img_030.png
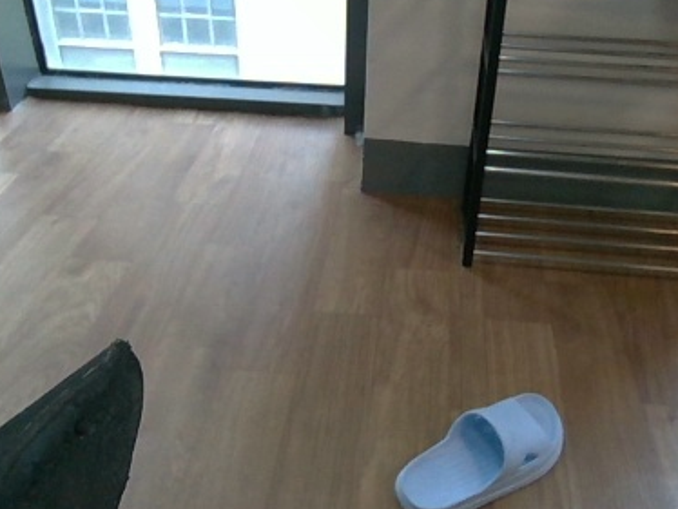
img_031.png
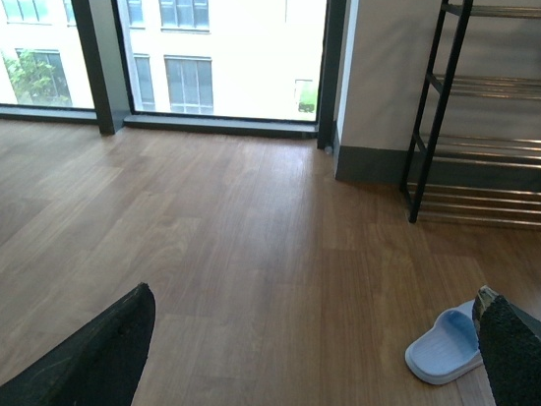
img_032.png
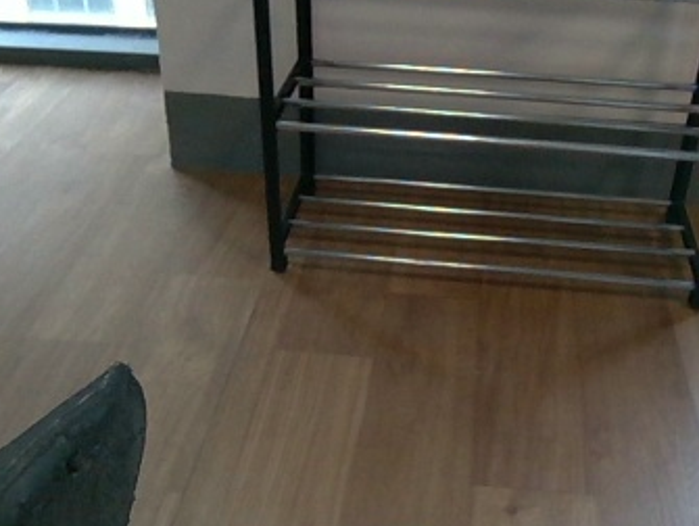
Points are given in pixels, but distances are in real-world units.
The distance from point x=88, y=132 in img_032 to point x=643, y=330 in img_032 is 0.880 m.
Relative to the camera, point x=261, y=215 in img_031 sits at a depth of 1.082 m.
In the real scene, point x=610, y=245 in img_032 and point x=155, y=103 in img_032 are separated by 0.782 m, point to point.
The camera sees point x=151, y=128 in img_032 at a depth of 1.305 m.
